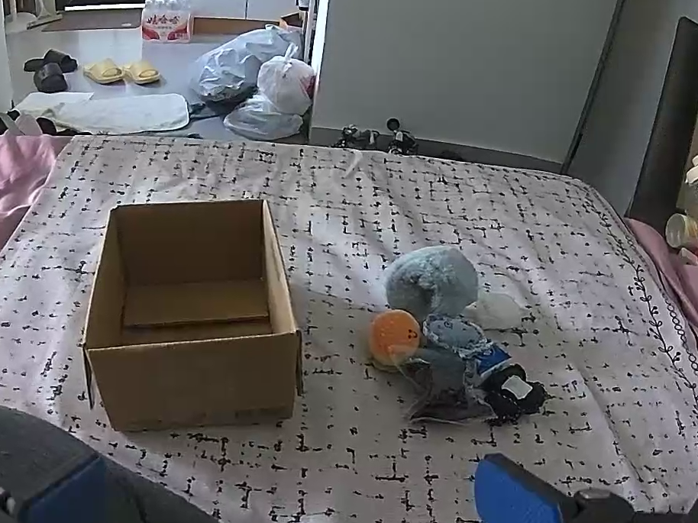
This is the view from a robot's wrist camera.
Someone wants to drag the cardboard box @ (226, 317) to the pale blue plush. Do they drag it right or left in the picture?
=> right
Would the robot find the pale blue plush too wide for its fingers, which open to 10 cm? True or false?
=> false
